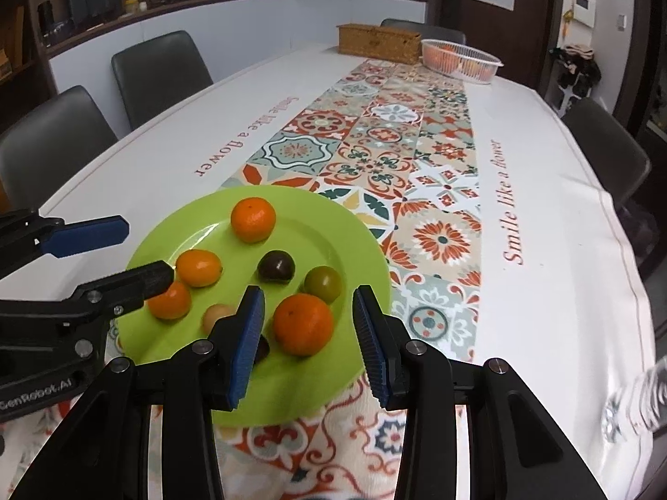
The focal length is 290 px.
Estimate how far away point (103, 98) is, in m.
0.736
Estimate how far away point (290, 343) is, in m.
0.164
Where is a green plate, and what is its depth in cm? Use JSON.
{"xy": [316, 230], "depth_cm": 25.3}
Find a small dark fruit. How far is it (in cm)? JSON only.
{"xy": [277, 265], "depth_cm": 21.2}
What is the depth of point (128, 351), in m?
0.160
